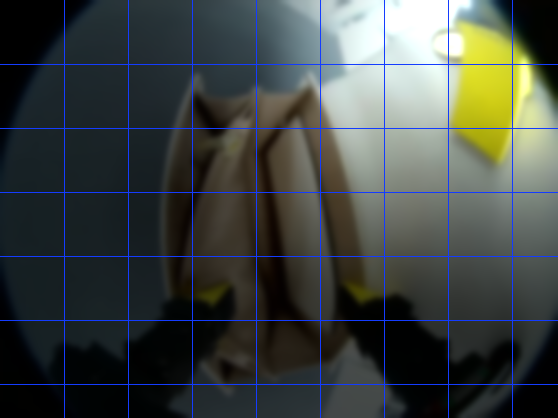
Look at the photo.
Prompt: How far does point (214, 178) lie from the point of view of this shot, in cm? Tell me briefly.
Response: It's roughly 8.8 cm from the lens.

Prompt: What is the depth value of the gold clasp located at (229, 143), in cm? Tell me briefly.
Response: 8.9 cm, roughly.

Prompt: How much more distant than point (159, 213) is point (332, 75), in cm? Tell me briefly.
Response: 18.0 cm more distance.

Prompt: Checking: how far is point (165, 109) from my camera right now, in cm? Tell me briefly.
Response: Depth: 13.3 cm.

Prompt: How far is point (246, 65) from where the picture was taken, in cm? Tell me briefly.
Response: That's 18.8 cm.

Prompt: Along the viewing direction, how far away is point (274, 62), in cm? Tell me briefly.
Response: 21.8 cm.

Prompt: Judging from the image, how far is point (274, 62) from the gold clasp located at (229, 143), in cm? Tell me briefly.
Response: ~24.3 cm

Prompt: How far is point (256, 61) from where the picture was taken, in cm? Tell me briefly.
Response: 19.8 cm, roughly.

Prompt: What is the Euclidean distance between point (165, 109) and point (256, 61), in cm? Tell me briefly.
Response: They're about 15.7 cm apart.

